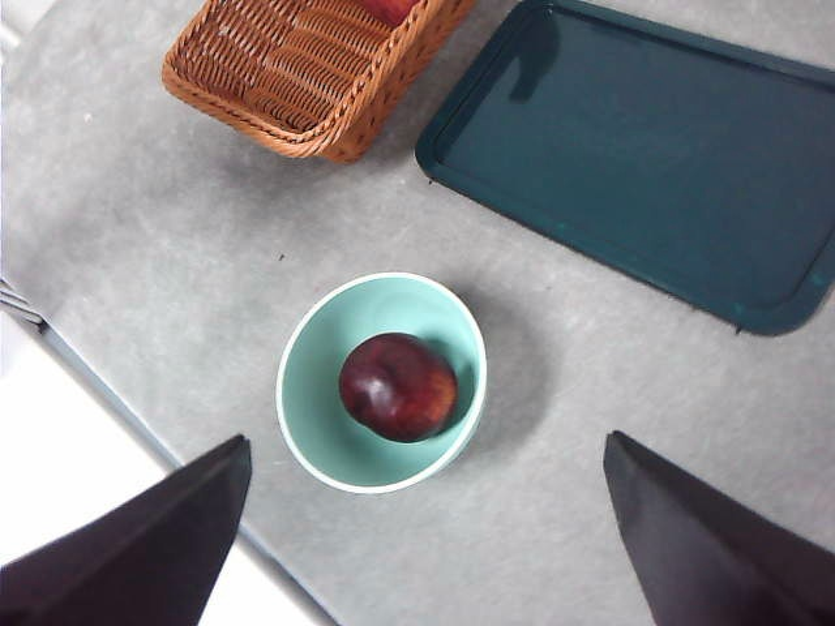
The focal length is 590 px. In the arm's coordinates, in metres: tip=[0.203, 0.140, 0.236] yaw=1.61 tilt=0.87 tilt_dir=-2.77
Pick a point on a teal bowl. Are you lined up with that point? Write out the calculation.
Teal bowl: at (352, 459)
Going straight down, the gripper lands at: (576, 535)
Gap right in the image: about -0.116 m
Gap up in the image: about 0.040 m
Image right, in the arm's axes = (cos(yaw), sin(yaw)) = (cos(1.61), sin(1.61)) = (-0.039, 0.999)
Image up, in the arm's axes = (-sin(yaw), cos(yaw)) = (-0.999, -0.039)
Move = gap right * image right + gap up * image up = -0.116 * (-0.039, 0.999) + 0.040 * (-0.999, -0.039) = (-0.035, -0.117) m
New position = tip + move = (0.203, 0.140) + (-0.035, -0.117) = (0.168, 0.023) m
Length of the move = sqrt((-0.035)^2 + (-0.117)^2) = 0.122 m
Lined up (within 0.02 m)? 0.122 >= 0.02, so no
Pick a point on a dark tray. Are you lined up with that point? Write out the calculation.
Dark tray: at (659, 149)
Going straight down, the gripper lands at: (576, 535)
Gap right in the image: about 0.073 m
Gap up in the image: about 0.220 m
Image right, in the arm's axes = (cos(yaw), sin(yaw)) = (cos(1.61), sin(1.61)) = (-0.039, 0.999)
Image up, in the arm's axes = (-sin(yaw), cos(yaw)) = (-0.999, -0.039)
Move = gap right * image right + gap up * image up = 0.073 * (-0.039, 0.999) + 0.220 * (-0.999, -0.039) = (-0.223, 0.064) m
New position = tip + move = (0.203, 0.140) + (-0.223, 0.064) = (-0.020, 0.204) m
Length of the move = sqrt((-0.223)^2 + 0.064^2) = 0.232 m
Lined up (within 0.02 m)? 0.232 >= 0.02, so no
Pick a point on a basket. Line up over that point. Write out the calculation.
Basket: at (308, 77)
Going straight down, the gripper lands at: (576, 535)
Gap right in the image: about -0.173 m
Gap up in the image: about 0.347 m
Image right, in the arm's axes = (cos(yaw), sin(yaw)) = (cos(1.61), sin(1.61)) = (-0.039, 0.999)
Image up, in the arm's axes = (-sin(yaw), cos(yaw)) = (-0.999, -0.039)
Move = gap right * image right + gap up * image up = -0.173 * (-0.039, 0.999) + 0.347 * (-0.999, -0.039) = (-0.340, -0.186) m
New position = tip + move = (0.203, 0.140) + (-0.340, -0.186) = (-0.137, -0.046) m
Length of the move = sqrt((-0.340)^2 + (-0.186)^2) = 0.388 m
Lined up already (within 0.02 m)? 0.388 >= 0.02, so no
